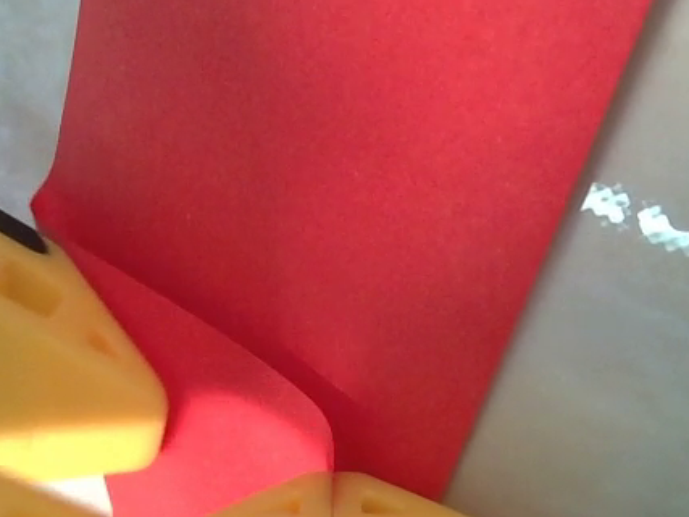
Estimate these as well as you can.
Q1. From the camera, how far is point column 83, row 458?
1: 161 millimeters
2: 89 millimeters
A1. 2

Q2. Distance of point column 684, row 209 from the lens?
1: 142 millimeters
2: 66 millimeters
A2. 2

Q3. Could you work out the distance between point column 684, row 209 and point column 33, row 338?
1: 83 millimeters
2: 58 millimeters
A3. 1

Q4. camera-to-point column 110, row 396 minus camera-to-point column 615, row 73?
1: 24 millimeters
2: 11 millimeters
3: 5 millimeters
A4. 1

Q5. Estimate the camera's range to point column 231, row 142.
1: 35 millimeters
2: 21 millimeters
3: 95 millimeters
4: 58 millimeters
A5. 3

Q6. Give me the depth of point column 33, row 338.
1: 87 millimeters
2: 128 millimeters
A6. 1

